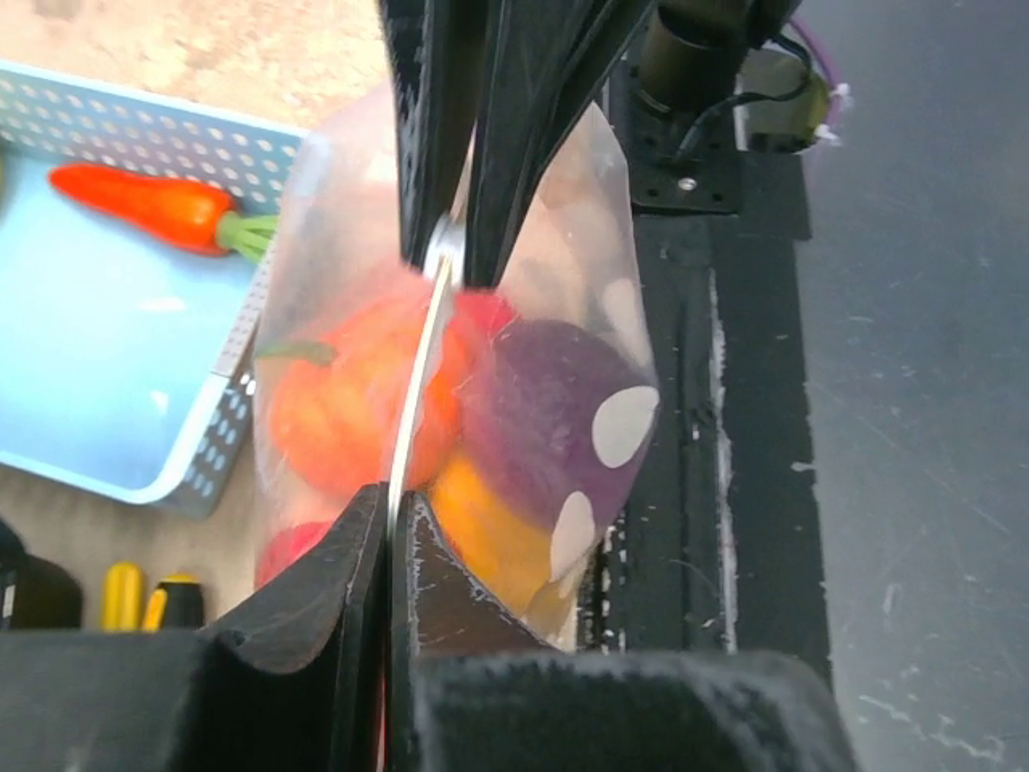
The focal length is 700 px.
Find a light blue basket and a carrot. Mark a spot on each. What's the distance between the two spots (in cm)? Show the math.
Light blue basket: pixel (97, 320), depth ≈ 41.7 cm
Carrot: pixel (182, 209), depth ≈ 40.5 cm
Difference in the image plane ≈ 8.5 cm
Depth difference = 41.7 - 40.5 = 1.2 cm
Distance = sqrt(difference in the image plane^2 + depth difference^2) = sqrt(8.5^2 + 1.2^2) = 8.6 cm
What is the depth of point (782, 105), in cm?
45.3
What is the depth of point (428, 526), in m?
0.117
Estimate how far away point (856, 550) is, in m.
0.353
